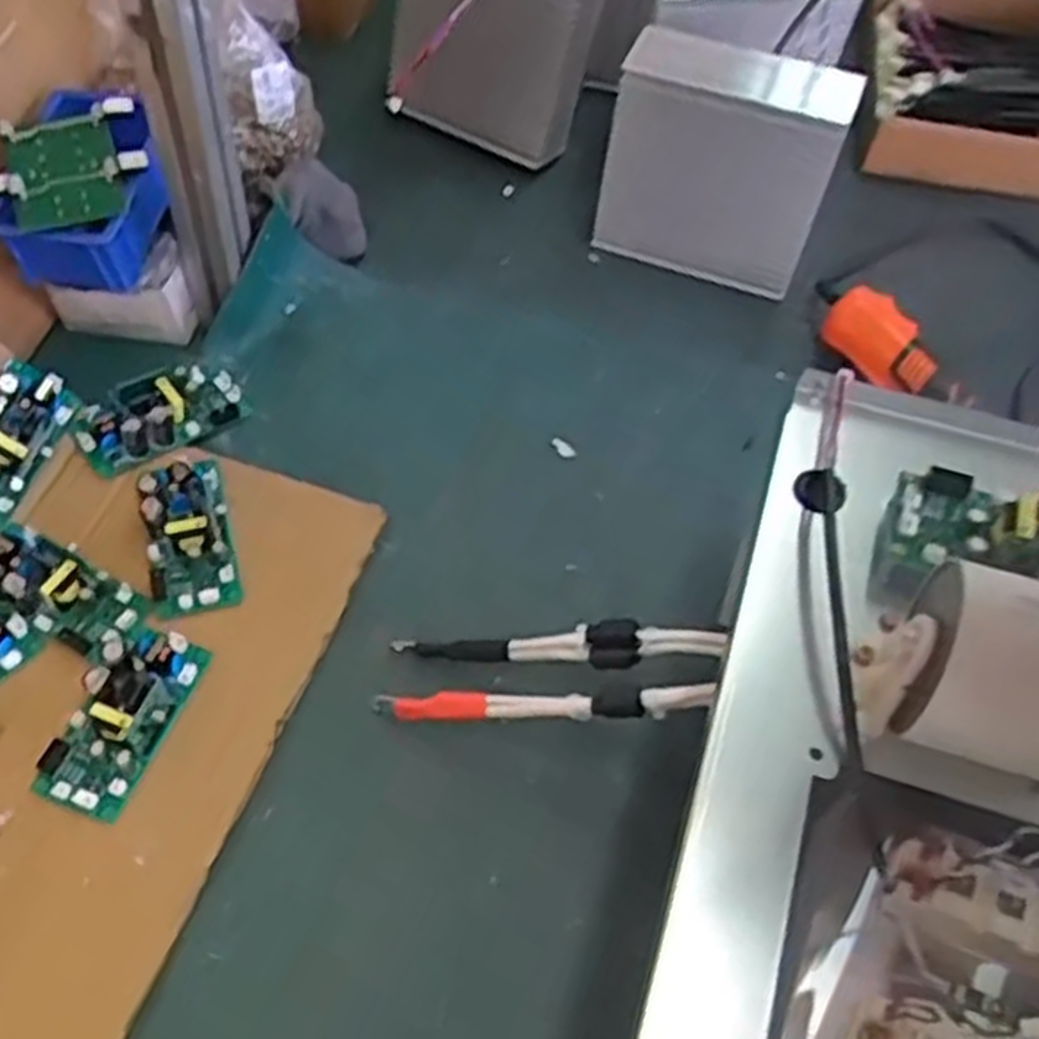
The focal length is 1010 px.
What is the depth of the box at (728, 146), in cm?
75.6
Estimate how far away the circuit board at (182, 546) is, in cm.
65.5
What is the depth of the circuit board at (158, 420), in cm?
71.3
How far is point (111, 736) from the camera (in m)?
0.577
